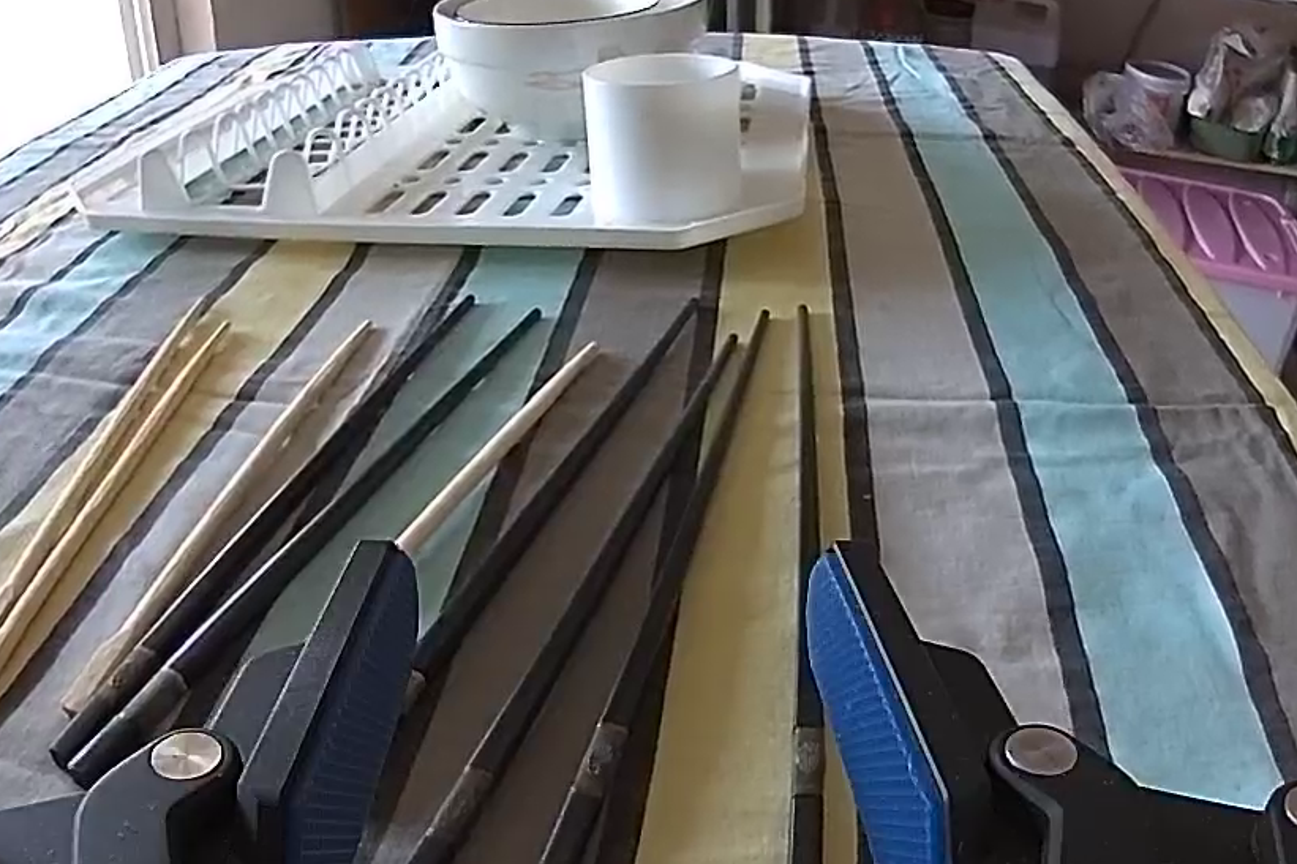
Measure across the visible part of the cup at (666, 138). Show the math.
Real size ≈ 6.4 cm
Edge pixels: (587, 141), (738, 136)
Size in the image = sqrt((738 - 587)^2 + (141 - 136)^2) = 151 px
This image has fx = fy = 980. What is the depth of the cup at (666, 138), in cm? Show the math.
Depth = focal length * real size / size in the image = 980 * 6.4 / 151 = 41.5 cm
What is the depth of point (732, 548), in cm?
25.0
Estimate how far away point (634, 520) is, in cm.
25.8
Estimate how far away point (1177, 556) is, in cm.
23.2
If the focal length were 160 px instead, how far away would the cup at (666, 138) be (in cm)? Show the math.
Depth = focal length * real size / size in the image = 160 * 6.4 / 151 = 6.8 cm
